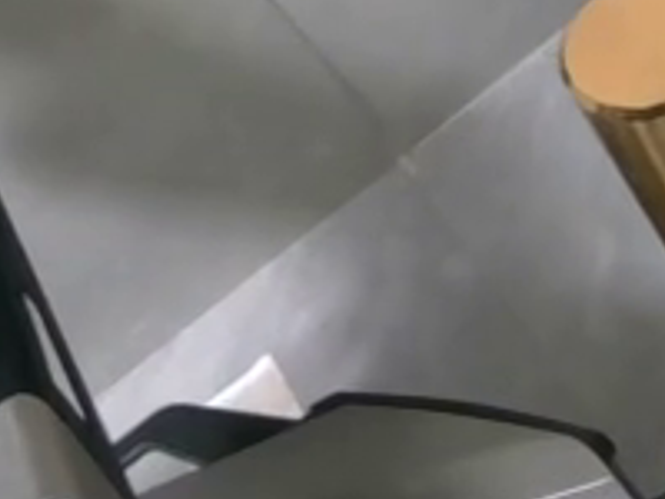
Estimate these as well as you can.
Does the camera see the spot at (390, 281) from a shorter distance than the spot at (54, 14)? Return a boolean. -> False
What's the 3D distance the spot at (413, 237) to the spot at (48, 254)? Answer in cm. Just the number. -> 29.6
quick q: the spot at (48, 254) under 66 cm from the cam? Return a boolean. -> False
